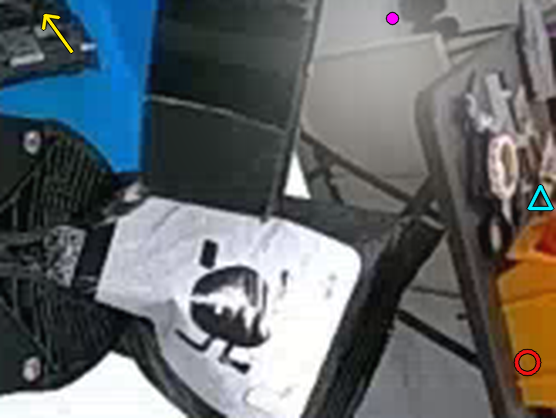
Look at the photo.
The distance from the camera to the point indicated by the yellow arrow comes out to 0.49 m.
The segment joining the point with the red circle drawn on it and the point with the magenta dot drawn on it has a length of 1.95 m.
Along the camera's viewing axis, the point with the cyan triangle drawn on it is 1.54 m out.
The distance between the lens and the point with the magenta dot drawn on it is 2.97 m.
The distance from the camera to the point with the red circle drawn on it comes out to 1.33 m.
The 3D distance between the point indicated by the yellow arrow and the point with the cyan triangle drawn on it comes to 1.28 m.
